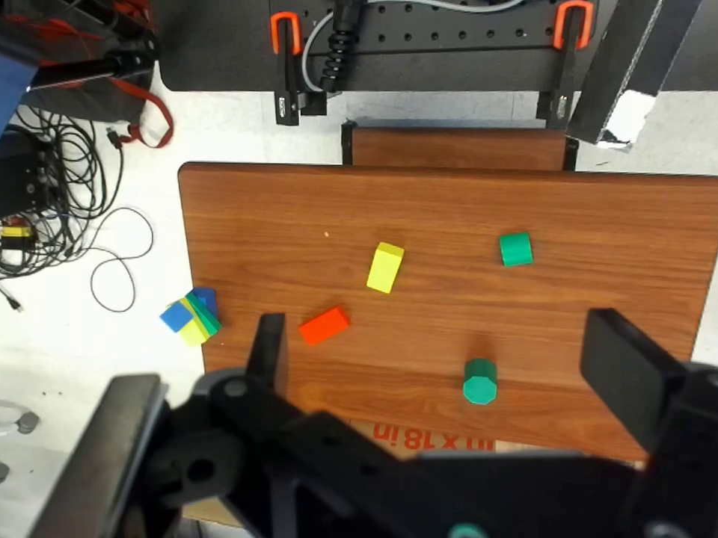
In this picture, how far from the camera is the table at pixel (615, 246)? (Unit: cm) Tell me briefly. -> Close to 59.0 centimeters.
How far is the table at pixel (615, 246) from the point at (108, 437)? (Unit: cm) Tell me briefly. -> Around 58.9 centimeters.
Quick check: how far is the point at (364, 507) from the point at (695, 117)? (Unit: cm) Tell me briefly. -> Somewhere around 137.6 centimeters.
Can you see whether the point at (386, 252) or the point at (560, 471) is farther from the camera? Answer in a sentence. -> The point at (386, 252) is the farther one.
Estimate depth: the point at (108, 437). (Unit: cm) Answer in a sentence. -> It's 9.6 centimeters away.
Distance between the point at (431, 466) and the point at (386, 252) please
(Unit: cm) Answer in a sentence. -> I get 54.4 centimeters.
